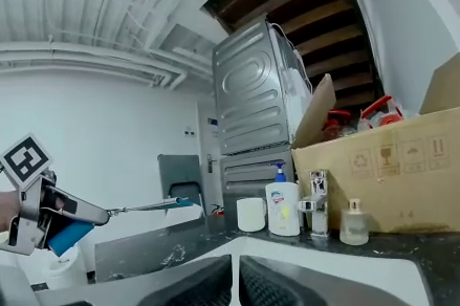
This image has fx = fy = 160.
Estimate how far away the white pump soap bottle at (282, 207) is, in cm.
44.4
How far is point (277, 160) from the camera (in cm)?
79.1
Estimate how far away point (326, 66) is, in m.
1.471
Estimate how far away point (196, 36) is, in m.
1.673
